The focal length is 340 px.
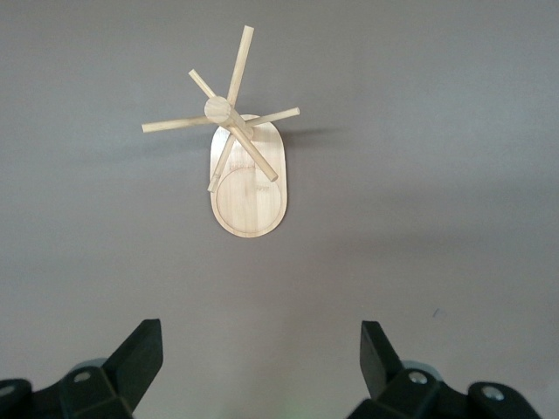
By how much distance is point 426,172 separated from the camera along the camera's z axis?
0.618 metres

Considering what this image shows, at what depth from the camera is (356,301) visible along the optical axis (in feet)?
2.151

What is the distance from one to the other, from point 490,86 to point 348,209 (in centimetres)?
33.1

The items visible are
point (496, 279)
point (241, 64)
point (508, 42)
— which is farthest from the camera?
point (496, 279)

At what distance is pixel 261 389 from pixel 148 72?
642 mm

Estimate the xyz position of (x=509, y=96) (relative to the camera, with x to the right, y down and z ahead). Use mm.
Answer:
(406, -209, 599)

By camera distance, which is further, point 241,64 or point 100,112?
point 100,112

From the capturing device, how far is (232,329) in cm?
66.4

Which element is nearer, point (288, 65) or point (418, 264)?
point (288, 65)

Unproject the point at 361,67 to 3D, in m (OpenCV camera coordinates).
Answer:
(0.138, -0.255, 0.589)

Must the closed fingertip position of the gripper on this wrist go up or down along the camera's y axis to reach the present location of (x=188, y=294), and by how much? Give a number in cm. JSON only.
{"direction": "down", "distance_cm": 9.5}

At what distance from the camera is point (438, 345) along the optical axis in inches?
26.41

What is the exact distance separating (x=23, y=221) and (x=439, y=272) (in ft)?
2.601

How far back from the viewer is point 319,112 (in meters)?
0.601

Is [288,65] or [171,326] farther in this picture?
[171,326]

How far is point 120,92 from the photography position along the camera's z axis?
0.592 metres

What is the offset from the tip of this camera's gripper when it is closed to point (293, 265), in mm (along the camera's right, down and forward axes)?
(31, 37, 479)

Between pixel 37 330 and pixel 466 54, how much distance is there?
0.956 meters

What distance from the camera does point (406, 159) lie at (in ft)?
2.015

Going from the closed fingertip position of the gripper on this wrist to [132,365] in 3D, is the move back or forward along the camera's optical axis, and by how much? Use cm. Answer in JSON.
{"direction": "back", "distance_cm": 4.3}

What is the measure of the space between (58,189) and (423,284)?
2.325 ft

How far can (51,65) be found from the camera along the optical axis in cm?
58.4

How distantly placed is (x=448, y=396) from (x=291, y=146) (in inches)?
21.15

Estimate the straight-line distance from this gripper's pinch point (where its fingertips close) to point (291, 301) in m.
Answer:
0.504

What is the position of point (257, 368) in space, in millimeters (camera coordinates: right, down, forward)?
(-50, 313, 678)

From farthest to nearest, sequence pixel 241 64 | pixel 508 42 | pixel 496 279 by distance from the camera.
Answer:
pixel 496 279 → pixel 508 42 → pixel 241 64

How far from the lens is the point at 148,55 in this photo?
0.583m
